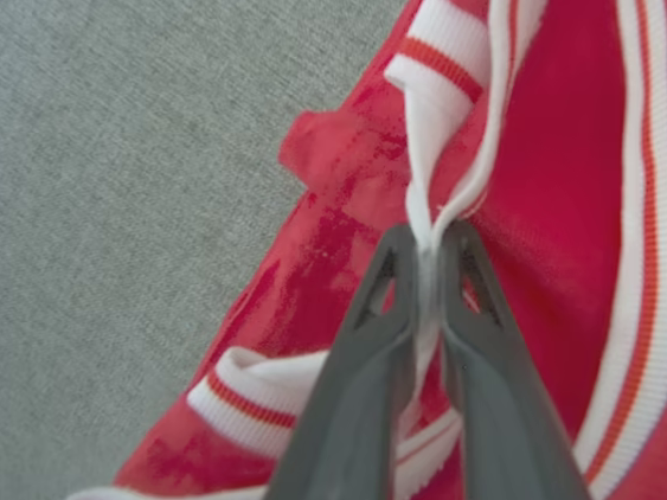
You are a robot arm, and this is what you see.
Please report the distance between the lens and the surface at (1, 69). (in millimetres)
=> From where the picture was taken, the surface at (1, 69) is about 189mm away.
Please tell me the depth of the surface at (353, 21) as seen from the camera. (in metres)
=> The range from the camera to the surface at (353, 21) is 0.156m.
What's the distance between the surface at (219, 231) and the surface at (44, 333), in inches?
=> The 3D distance between the surface at (219, 231) and the surface at (44, 333) comes to 2.5in.
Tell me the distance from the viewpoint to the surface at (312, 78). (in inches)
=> From the viewpoint of this photo, the surface at (312, 78) is 6.3in away.
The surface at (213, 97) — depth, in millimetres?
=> The distance between the lens and the surface at (213, 97) is 167mm.
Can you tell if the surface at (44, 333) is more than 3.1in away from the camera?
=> yes
